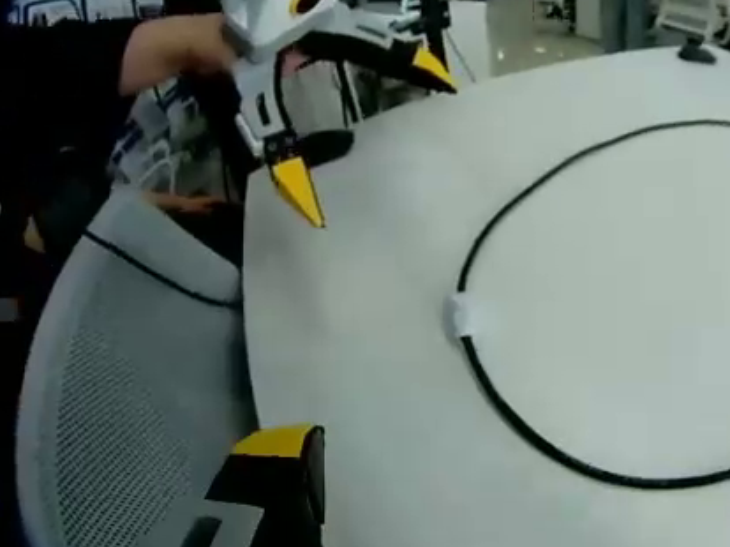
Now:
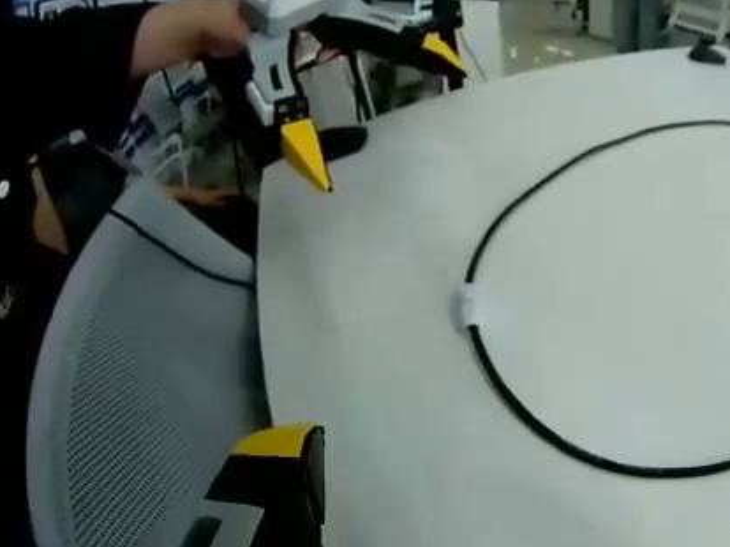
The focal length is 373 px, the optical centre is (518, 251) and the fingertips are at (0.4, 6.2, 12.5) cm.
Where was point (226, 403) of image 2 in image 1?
[214, 412]
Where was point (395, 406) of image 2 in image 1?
[388, 418]
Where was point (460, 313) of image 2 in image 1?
[452, 322]
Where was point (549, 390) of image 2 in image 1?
[546, 401]
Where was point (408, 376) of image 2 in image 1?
[400, 388]
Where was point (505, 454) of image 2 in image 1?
[500, 464]
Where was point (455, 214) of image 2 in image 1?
[446, 221]
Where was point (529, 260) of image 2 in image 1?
[522, 265]
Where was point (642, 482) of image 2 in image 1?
[644, 493]
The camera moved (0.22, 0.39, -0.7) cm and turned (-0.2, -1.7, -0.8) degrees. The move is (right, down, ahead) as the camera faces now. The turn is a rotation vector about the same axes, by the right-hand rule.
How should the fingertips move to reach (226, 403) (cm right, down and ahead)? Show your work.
Same point in image 1: (214, 412)
Lens distortion: too large to triangulate
Estimated depth ≈ 19.7 cm
Right of the camera ≈ -21.8 cm
Down from the camera ≈ 11.3 cm
Offset = (right, down, depth) - fingertips = (-21.8, 11.3, 19.7) - (0.4, 6.2, 12.5) = (-22.2, 5.1, 7.2) cm
Is that point where the fingertips would close? no
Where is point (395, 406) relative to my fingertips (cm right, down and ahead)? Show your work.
Same point in image 1: (388, 418)
Lens distortion: too large to triangulate
Estimated depth ≈ 21.9 cm
Right of the camera ≈ -8.0 cm
Down from the camera ≈ 10.1 cm
Offset = (right, down, depth) - fingertips = (-8.0, 10.1, 21.9) - (0.4, 6.2, 12.5) = (-8.4, 3.9, 9.4) cm
Is that point where the fingertips would close? no
